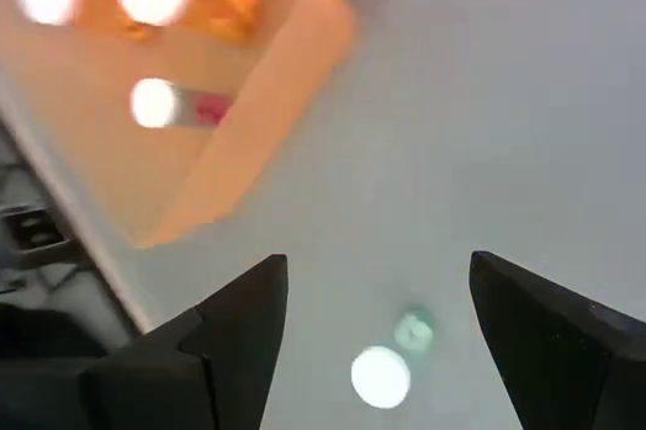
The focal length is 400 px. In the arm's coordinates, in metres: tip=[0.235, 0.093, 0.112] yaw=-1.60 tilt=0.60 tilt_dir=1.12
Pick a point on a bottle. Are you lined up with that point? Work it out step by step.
Bottle: at (382, 371)
Where the gripper would land if it went straight down: (488, 216)
Error right in the picture ~ -0.031 m
Error up in the picture ~ -0.068 m
Picture right, in the arm's axes = (cos(yaw), sin(yaw)) = (cos(-1.60), sin(-1.60)) = (-0.029, -1.000)
Picture up, in the arm's axes = (-sin(yaw), cos(yaw)) = (1.000, -0.029)
Move = error right * picture right + error up * picture up = -0.031 * (-0.029, -1.000) + (-0.068) * (1.000, -0.029) = (-0.067, 0.033) m
New position = tip + move = (0.235, 0.093) + (-0.067, 0.033) = (0.168, 0.126) m
Length of the move = sqrt((-0.067)**2 + 0.033**2) = 0.075 m
Lined up (within 0.02 m)? 0.075 >= 0.02, so no
